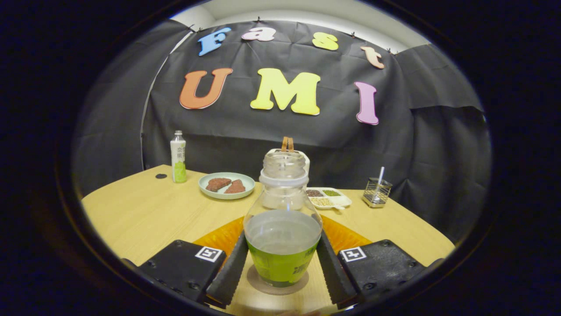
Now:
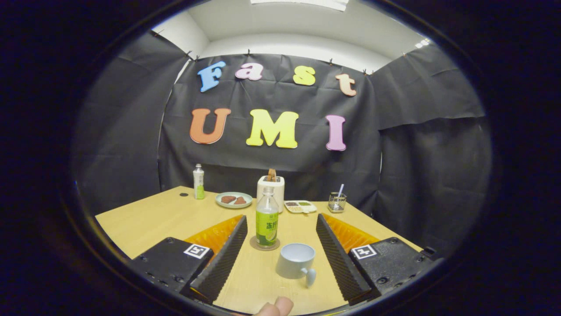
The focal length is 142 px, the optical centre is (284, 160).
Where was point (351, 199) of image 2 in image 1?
hidden
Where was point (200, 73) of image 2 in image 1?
[200, 40]
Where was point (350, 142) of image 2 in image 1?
[381, 117]
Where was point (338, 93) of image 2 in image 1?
[365, 63]
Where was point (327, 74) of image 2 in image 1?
[350, 44]
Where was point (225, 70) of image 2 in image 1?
[230, 34]
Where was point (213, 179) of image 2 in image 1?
[203, 155]
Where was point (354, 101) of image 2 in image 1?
[383, 74]
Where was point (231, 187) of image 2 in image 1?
[227, 166]
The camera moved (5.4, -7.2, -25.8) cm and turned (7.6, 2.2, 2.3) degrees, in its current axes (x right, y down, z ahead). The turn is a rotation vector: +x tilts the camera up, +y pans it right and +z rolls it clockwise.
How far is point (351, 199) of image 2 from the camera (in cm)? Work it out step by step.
In image 1: hidden, so can't triangulate
Depth ~ 95.1 cm
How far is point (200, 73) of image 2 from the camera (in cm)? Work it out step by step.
In image 1: (200, 40)
Lens distortion: too large to triangulate
Depth ~ 82.9 cm
